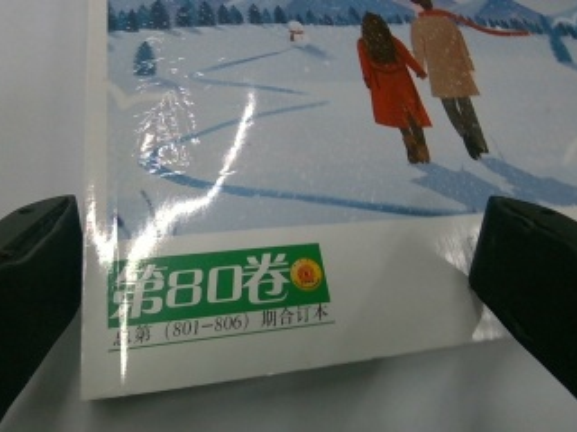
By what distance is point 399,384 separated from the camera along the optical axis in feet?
0.336

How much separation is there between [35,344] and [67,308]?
10 mm

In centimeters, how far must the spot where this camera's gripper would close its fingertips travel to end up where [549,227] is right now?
6.1

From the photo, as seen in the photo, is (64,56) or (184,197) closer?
(184,197)

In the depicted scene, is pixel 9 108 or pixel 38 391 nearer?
pixel 38 391

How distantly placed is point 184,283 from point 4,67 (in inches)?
3.50

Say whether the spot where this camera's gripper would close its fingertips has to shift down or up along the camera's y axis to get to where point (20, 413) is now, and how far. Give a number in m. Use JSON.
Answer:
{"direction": "down", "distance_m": 0.037}

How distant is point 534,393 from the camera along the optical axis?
11.0 centimetres

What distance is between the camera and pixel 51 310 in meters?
0.068

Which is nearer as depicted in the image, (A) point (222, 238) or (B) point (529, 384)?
(A) point (222, 238)

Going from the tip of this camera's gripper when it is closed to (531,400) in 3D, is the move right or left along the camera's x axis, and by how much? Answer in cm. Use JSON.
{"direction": "right", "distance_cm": 6.4}

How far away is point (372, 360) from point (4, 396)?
0.239 ft

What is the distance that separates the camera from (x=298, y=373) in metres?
0.086

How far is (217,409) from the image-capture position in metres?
0.079

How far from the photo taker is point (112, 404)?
0.245 feet

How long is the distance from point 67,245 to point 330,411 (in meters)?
0.072

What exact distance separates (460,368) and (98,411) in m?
0.086

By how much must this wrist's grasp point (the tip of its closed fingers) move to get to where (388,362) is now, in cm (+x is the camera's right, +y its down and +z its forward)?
(2.4, 2.9, -1.7)

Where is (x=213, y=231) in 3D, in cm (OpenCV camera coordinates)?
(-1.7, 0.3, 8.8)

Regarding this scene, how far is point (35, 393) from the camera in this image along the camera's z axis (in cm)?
8.1

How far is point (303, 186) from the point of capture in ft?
0.319

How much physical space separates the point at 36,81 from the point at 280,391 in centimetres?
10.9

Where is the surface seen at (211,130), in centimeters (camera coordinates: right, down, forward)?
(-2.0, -2.2, 9.8)

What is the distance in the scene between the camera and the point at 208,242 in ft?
0.285

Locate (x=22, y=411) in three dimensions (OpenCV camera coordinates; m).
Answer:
(-0.058, 0.043, 0.079)
